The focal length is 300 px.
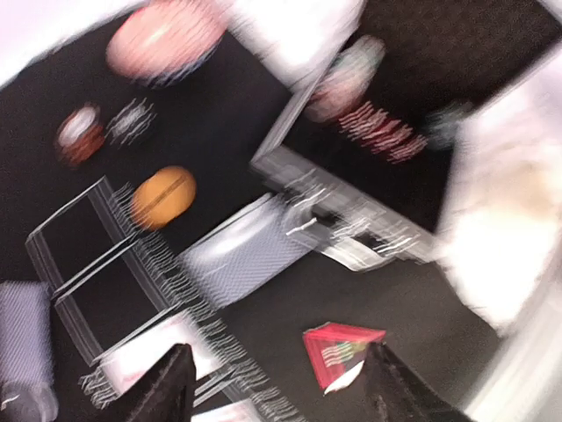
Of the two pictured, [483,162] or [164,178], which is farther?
[483,162]

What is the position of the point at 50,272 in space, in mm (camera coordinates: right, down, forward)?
(-225, 64, 232)

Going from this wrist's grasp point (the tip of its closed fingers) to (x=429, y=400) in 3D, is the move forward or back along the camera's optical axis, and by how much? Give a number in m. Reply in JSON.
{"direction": "back", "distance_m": 0.037}

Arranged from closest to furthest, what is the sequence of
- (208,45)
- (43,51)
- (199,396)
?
1. (199,396)
2. (208,45)
3. (43,51)

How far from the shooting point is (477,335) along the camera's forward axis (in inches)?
10.49

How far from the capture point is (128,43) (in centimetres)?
25.0

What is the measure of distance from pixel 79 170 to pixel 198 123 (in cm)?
13.6

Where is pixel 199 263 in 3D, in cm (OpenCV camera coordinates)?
(-7.0, 4.9, 25.6)

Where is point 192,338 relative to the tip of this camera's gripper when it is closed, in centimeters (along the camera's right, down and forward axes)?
(-7.5, 6.3, 14.4)

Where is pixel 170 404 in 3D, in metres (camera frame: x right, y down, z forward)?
(-0.034, 0.062, 0.076)

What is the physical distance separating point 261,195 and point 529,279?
375mm

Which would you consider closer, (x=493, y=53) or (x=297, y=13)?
(x=493, y=53)

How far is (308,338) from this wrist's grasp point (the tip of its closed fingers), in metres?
0.173

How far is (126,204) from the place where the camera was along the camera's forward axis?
260 millimetres

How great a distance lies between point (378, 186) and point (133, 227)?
239 mm

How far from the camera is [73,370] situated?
0.691 feet

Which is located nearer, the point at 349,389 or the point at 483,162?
the point at 349,389

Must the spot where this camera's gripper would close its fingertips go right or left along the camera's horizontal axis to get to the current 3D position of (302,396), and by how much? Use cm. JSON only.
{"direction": "right", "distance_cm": 2.1}

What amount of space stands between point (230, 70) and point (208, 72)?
2.5 cm

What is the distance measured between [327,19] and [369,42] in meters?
0.088

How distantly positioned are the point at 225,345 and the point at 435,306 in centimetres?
21.5

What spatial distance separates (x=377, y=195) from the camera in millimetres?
264

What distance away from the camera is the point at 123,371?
219 millimetres

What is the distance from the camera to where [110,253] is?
0.246 metres

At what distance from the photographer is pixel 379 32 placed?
0.310m

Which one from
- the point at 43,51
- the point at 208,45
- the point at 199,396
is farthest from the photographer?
the point at 43,51

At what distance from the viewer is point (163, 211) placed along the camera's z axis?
0.262 meters
